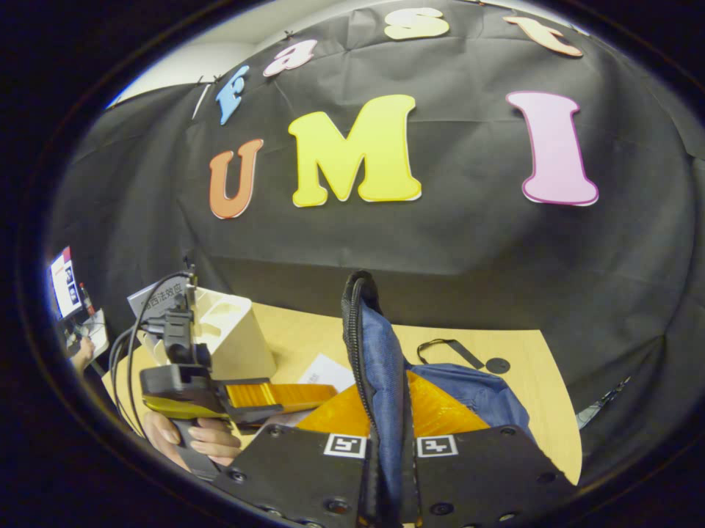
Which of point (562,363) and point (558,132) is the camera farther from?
point (562,363)
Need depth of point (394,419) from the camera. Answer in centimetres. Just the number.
8
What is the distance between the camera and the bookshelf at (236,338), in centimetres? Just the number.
36
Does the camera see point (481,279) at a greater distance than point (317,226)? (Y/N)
N
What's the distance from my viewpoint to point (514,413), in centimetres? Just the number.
20
